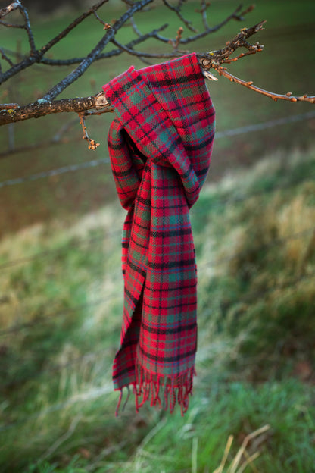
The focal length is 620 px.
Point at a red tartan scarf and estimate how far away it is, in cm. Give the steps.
Location: (160, 223)
Opposite edges: (154, 402), (160, 66)
Span in pixels = sqrt((160 - 154)**2 + (402 - 66)**2) = 336 px
Actual span ~ 78.0 cm
Distance from the camera = focal length * actual span / span in pixels = 620 * 78.0 / 336 = 143.9 cm
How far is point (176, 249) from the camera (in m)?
1.433
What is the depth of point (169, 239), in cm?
141.9
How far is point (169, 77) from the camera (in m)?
1.310
